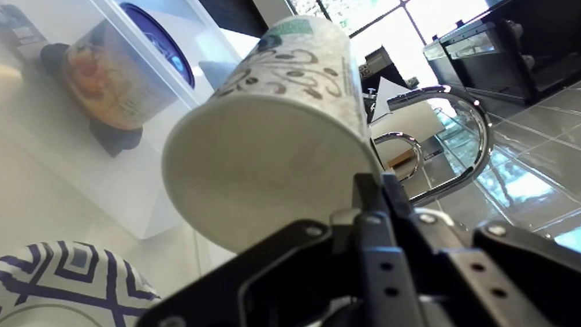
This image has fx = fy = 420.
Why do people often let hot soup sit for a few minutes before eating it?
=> They let it cool so that it doesn't burn their mouth.
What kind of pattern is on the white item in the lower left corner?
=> Dark blue geometric lines
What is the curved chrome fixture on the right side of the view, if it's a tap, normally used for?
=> A tap is normally used for running water, such as for washing dishes or filling containers.
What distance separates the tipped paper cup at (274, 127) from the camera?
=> 154 millimetres
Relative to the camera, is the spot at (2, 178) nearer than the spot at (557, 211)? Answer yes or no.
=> Yes
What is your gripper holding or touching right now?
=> The gripper appears to be holding a paper cup by its rim.
